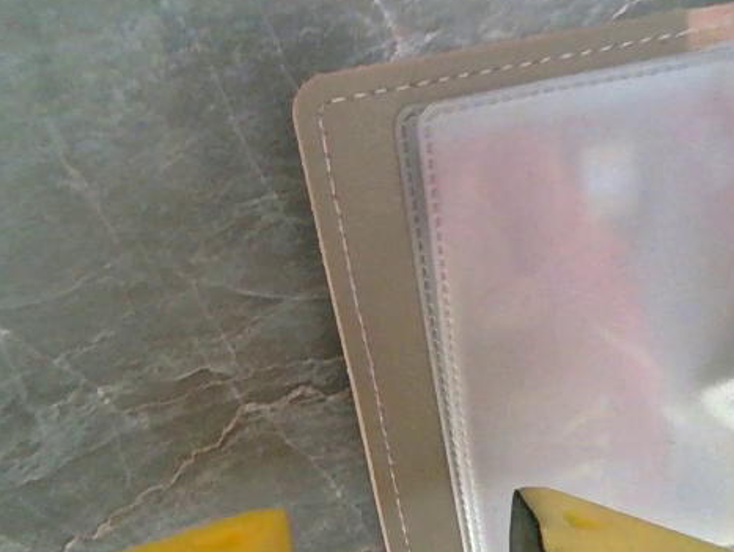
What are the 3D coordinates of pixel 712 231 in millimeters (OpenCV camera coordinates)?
(57, -7, 100)

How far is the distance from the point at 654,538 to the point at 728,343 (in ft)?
0.165

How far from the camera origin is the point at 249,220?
0.096 meters

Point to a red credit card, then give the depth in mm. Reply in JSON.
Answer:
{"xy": [571, 291], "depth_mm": 99}

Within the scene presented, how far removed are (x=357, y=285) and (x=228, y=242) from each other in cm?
2.1

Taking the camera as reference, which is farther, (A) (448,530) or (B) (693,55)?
(A) (448,530)

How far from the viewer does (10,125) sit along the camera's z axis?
0.088m

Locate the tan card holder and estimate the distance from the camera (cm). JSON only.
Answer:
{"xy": [368, 305], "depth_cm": 10.2}

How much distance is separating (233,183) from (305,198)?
11 millimetres

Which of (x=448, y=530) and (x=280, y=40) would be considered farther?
(x=448, y=530)

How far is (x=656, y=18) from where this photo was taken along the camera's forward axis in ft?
0.312

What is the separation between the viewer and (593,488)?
0.112 meters

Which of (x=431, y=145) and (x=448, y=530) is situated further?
(x=448, y=530)

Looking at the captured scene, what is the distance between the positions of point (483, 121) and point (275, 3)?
34 mm

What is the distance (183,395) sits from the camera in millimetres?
102

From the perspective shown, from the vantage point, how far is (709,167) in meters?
0.096

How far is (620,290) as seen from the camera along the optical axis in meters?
0.100

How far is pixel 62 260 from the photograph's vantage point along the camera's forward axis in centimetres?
9.4

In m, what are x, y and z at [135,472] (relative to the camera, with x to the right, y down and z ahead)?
(-0.039, 0.033, 0.105)
